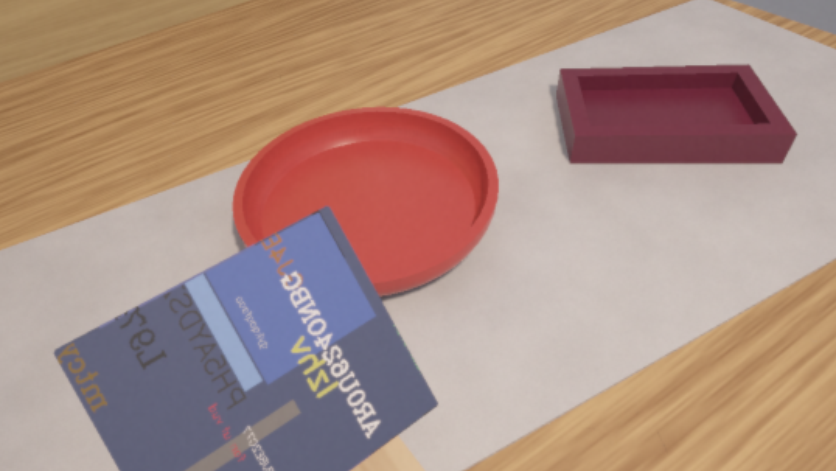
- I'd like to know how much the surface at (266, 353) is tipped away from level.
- around 43°
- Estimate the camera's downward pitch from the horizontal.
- around 46°
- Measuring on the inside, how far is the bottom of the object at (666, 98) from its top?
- around 0.4 in
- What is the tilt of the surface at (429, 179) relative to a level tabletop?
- around 0°
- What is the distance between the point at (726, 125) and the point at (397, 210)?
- around 6.7 in
